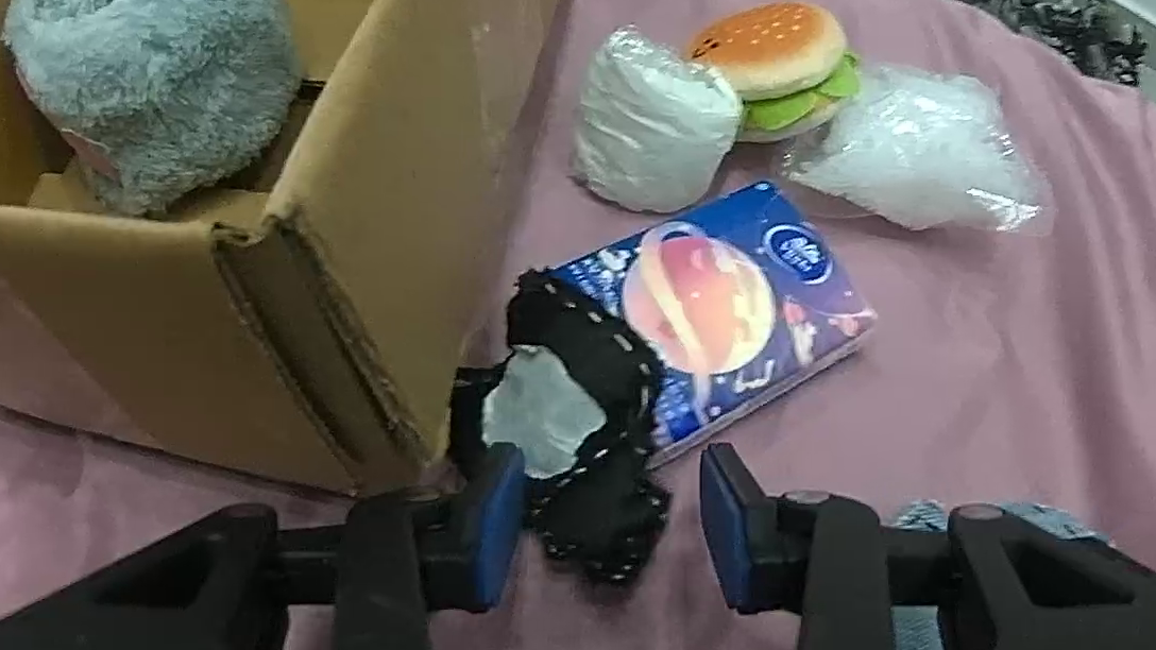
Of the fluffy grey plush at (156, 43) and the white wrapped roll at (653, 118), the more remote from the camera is the white wrapped roll.
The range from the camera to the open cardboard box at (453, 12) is 5.1 inches.
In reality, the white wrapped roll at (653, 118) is 1.6 inches wide.
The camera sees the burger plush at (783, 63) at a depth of 7.9 inches.
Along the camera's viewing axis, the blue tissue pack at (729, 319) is 7.1 inches out.
